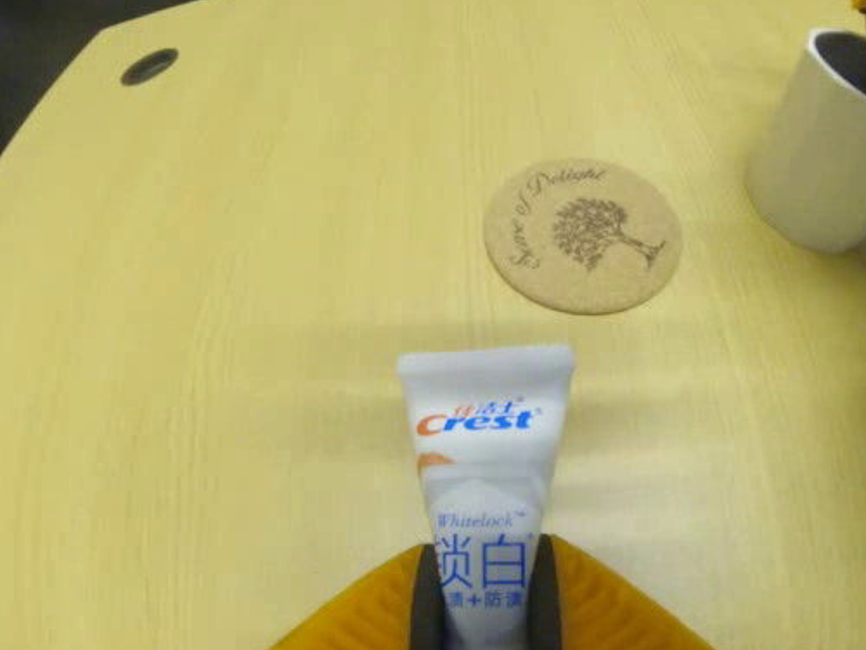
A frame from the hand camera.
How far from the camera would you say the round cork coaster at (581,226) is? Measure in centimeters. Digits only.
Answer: 26
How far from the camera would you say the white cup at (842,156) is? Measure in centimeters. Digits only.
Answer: 20
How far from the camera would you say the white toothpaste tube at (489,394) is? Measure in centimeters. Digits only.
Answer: 15
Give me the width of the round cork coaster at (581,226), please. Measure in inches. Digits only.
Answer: 4
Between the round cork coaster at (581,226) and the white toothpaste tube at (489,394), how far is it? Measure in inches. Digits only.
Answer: 5
